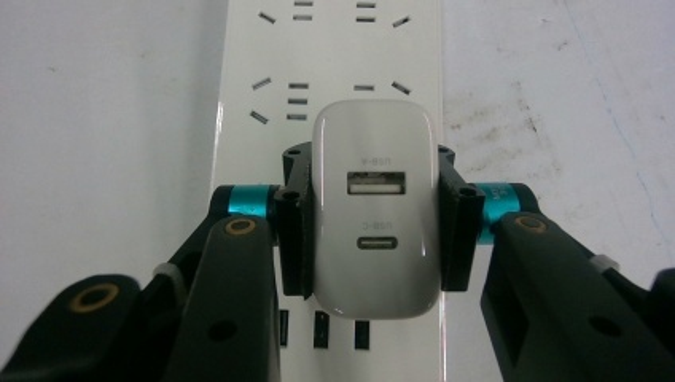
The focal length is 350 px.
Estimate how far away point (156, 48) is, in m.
0.169
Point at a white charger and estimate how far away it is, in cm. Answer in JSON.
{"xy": [373, 142], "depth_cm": 9.2}
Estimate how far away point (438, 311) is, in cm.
12.0
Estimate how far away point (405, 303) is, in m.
0.088
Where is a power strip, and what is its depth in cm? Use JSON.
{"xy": [319, 51], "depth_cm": 13.6}
